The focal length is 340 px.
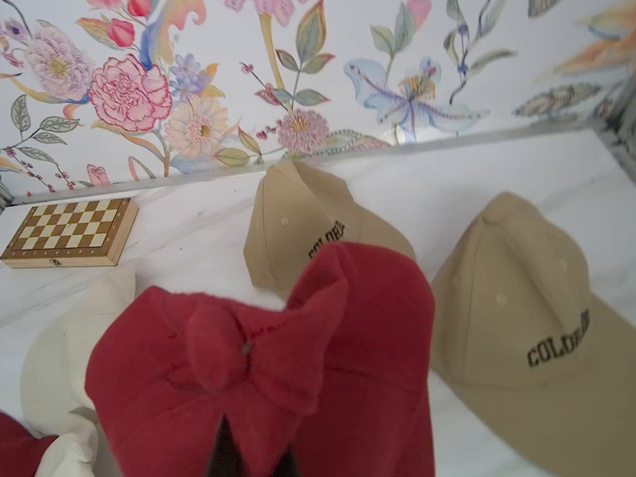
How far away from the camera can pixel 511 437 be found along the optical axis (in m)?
0.361

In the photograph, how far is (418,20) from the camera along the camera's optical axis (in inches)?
19.24

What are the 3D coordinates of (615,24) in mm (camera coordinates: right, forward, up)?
(377, 516, 260)

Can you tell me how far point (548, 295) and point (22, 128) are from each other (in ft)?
2.715

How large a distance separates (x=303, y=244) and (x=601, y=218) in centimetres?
36.5

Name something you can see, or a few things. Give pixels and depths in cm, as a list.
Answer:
- tan cap (304, 220): 41.6 cm

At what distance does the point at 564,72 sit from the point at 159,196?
67.0cm

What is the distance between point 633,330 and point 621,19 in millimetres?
376

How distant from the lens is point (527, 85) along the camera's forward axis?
1.892 ft

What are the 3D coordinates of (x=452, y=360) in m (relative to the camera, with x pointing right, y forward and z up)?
(0.131, 0.380, -0.116)

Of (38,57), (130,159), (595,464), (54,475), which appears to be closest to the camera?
(54,475)

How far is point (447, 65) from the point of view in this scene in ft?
1.778

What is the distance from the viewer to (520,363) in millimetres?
361

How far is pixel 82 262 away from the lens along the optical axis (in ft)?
1.644

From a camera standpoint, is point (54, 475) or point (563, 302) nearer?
point (54, 475)

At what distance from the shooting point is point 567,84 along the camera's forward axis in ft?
1.897

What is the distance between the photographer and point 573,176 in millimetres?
531

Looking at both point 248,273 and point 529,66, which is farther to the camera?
point 529,66
